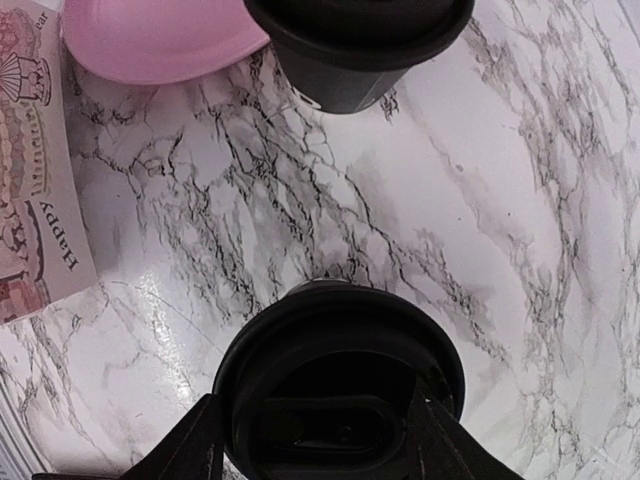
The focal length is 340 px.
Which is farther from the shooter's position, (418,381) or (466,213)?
(466,213)

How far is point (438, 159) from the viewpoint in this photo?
210 mm

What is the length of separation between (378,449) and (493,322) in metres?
0.16

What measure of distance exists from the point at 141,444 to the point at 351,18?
0.987 ft

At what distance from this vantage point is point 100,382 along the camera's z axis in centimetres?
21.3

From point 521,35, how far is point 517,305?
0.21 meters

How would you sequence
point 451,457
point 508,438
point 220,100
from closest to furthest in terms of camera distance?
1. point 451,457
2. point 220,100
3. point 508,438

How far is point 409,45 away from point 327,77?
1.52 inches

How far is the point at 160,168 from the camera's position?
206mm

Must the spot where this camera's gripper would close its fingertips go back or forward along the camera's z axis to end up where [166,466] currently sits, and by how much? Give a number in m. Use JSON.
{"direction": "back", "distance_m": 0.037}

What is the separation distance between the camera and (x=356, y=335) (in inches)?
3.67

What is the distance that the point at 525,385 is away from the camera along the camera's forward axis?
22.2 cm

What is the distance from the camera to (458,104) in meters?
0.21

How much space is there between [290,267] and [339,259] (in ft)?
0.10

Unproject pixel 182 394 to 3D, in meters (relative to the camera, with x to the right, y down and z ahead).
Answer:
(-0.091, 0.110, 0.215)

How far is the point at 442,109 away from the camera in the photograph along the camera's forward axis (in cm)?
20.8

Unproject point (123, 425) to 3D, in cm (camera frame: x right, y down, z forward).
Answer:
(-14.8, 14.7, 21.5)

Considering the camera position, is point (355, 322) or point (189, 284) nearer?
point (355, 322)

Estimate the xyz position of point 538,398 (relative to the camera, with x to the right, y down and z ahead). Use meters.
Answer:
(0.189, 0.134, 0.223)

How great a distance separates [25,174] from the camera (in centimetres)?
15.0

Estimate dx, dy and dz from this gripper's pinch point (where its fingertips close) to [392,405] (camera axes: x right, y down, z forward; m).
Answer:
(0.023, -0.001, 0.000)

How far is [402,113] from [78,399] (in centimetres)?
32.5

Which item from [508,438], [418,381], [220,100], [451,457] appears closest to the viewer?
[451,457]

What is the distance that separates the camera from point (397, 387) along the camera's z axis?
0.312 feet

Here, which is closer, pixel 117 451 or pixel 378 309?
pixel 378 309

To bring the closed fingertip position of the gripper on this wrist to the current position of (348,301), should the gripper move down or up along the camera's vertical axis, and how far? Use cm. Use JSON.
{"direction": "up", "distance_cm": 3.3}

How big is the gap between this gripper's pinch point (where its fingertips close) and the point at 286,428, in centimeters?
1.1
